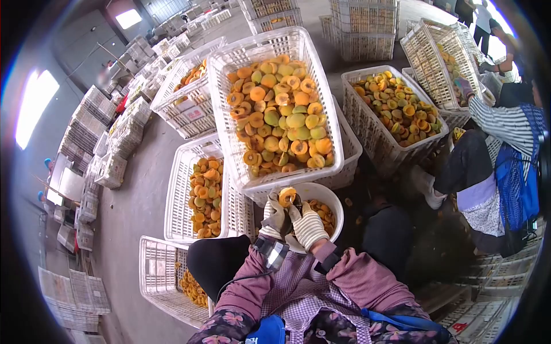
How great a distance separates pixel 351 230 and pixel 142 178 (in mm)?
1781

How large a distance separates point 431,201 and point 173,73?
1553 millimetres

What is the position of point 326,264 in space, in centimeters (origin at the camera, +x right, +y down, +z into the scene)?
(9.7, 19.8, 35.1)

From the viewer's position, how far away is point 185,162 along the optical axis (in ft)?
2.908

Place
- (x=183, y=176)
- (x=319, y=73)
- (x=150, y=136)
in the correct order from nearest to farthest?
(x=319, y=73) < (x=183, y=176) < (x=150, y=136)

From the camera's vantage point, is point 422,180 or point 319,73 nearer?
point 319,73

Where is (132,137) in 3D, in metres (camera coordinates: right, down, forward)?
(-1.775, -0.462, 1.464)

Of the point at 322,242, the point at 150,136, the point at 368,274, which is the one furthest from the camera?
the point at 150,136

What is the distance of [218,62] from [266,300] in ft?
2.654

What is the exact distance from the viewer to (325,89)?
47.8 cm

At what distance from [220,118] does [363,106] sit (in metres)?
0.585

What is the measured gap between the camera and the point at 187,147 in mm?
865

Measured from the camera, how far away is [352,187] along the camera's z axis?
81.3cm

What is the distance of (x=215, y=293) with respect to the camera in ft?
1.289

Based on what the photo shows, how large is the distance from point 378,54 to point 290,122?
4.150 feet

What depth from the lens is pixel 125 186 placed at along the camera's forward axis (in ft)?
4.683

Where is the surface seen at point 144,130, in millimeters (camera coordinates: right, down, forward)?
(-1762, -577, 1674)

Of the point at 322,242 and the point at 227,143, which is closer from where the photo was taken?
the point at 322,242

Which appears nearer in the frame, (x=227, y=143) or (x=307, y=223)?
(x=307, y=223)

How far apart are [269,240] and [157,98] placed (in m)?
0.827

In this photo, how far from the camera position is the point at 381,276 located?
0.280 meters

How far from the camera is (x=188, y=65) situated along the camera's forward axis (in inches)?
33.83

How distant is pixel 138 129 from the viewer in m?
1.607
